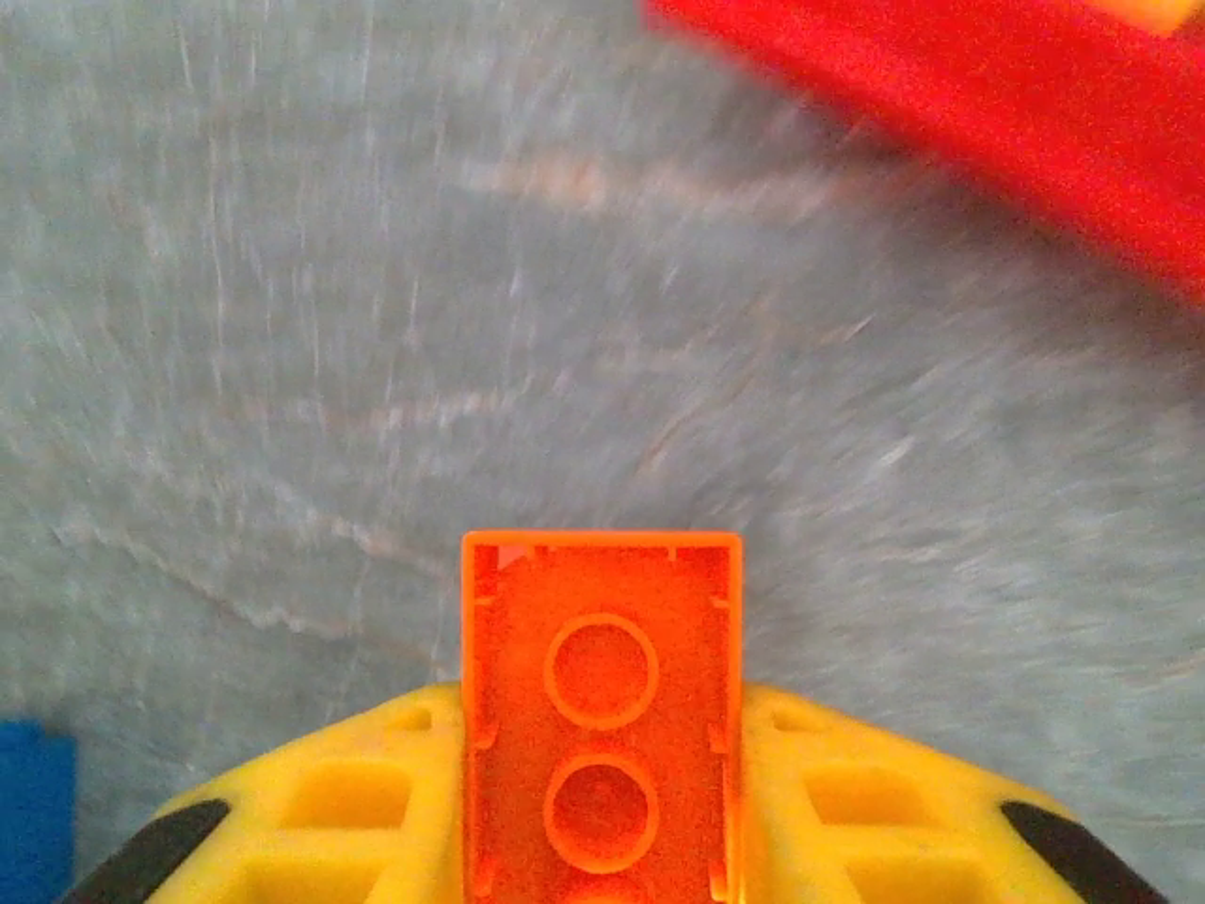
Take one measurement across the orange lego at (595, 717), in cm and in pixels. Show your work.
Actual size ≈ 3.0 cm
Endpoints: (465, 717), (739, 717)
Size in the image = 739 - 465 = 274 px
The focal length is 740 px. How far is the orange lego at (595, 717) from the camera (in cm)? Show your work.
Distance = focal length × actual size / size in the image = 740 × 3.0 / 274 = 8.1 cm
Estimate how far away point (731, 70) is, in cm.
15.2
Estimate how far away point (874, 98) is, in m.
0.12
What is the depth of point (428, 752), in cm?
7.2
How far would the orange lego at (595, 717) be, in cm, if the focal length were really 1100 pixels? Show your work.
Distance = focal length × actual size / size in the image = 1100 × 3.0 / 274 = 12.0 cm
